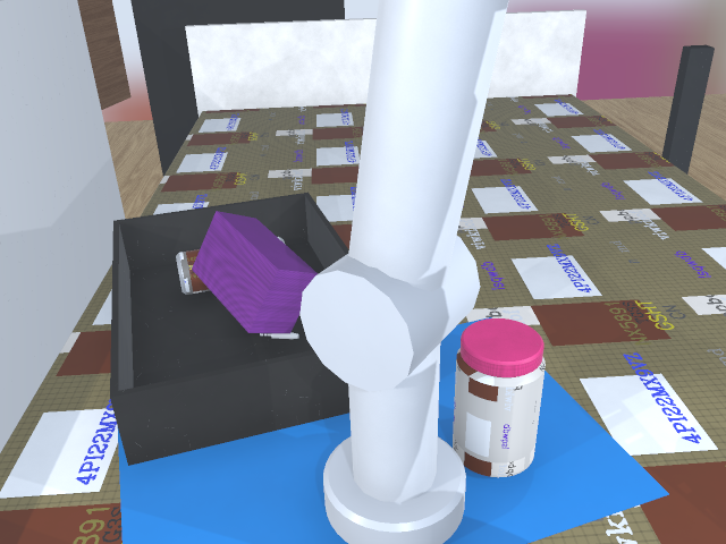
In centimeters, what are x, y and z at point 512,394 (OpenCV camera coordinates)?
(11.3, 9.3, 49.8)

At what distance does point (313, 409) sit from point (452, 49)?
0.384 m

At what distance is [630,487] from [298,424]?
0.288 m

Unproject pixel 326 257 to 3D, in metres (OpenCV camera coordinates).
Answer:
(-0.048, -0.018, 0.852)

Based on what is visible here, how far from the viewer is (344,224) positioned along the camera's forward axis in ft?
3.294

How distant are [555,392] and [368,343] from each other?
31.0 centimetres

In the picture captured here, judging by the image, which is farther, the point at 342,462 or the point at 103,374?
the point at 103,374

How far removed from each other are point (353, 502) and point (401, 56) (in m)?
0.319

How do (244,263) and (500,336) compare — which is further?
(244,263)

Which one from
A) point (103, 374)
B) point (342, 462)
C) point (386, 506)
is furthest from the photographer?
point (103, 374)

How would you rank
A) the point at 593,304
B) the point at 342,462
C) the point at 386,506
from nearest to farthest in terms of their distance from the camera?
the point at 386,506
the point at 342,462
the point at 593,304

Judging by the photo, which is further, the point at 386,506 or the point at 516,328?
the point at 516,328

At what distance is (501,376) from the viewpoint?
0.494m

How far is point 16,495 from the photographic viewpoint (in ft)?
1.789

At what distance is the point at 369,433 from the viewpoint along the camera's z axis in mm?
458

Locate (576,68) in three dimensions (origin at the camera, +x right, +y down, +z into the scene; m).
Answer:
(0.532, -0.507, 1.640)

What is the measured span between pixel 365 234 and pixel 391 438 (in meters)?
0.153

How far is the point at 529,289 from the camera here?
2.679ft

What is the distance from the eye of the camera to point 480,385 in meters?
0.502

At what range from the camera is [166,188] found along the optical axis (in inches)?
45.82

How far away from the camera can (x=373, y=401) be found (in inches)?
17.39

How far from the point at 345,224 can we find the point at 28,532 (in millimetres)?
609

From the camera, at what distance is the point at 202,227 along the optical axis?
0.889 m
